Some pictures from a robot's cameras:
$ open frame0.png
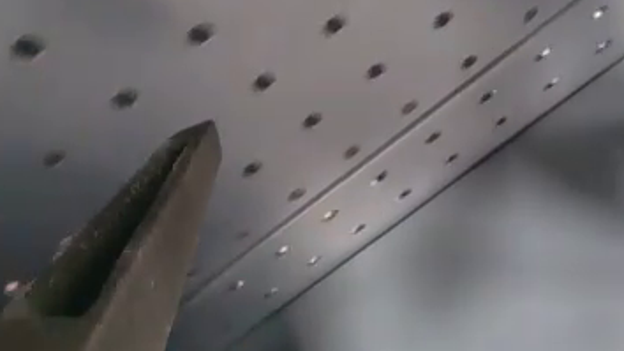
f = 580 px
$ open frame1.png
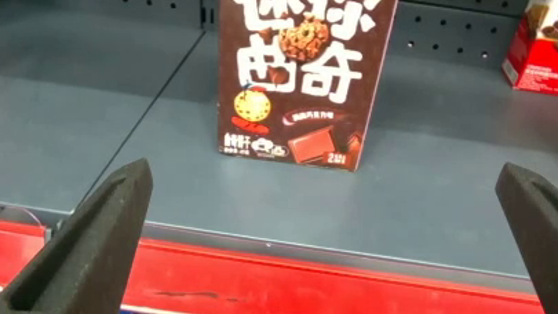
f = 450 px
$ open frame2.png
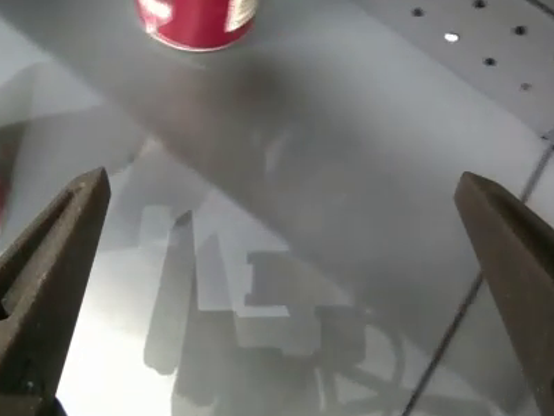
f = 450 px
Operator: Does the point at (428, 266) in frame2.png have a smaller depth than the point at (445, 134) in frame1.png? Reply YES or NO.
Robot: YES
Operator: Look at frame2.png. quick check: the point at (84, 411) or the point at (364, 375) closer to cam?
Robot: point at (84, 411)
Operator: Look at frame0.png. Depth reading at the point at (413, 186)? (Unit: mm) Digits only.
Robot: 230
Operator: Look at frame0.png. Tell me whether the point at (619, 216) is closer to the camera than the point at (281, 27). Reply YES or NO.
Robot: NO
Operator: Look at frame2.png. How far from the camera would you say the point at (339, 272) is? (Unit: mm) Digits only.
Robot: 223
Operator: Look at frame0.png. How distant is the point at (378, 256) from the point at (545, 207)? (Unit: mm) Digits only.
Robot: 74
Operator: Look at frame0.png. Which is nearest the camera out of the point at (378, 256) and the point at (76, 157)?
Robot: point at (76, 157)
